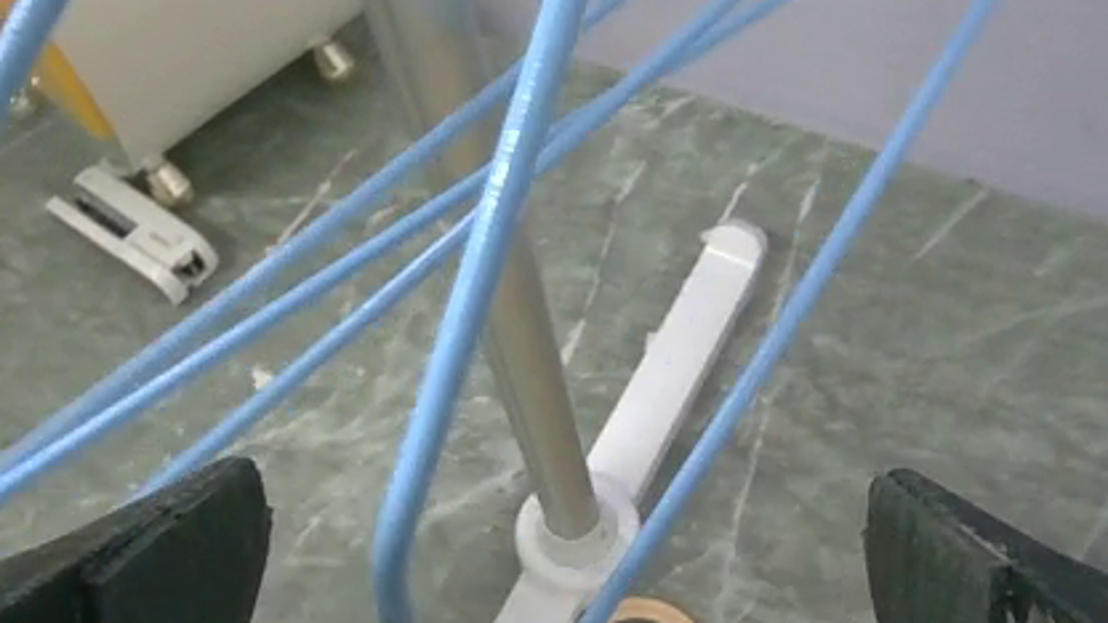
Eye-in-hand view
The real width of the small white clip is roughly 3.7 centimeters.
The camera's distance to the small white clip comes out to 57.5 centimeters.
